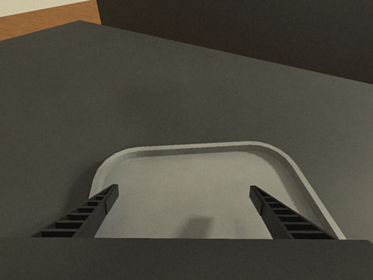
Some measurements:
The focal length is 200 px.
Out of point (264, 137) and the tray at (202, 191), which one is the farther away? Point (264, 137) lies farther out.
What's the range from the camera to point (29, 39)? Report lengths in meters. 0.473 m or so.
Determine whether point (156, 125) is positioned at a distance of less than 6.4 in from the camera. Nope
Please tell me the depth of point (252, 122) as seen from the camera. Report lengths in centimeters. About 28.8 cm.
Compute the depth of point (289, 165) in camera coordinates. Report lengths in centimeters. It's 21.9 cm away.
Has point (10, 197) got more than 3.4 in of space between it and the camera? Yep
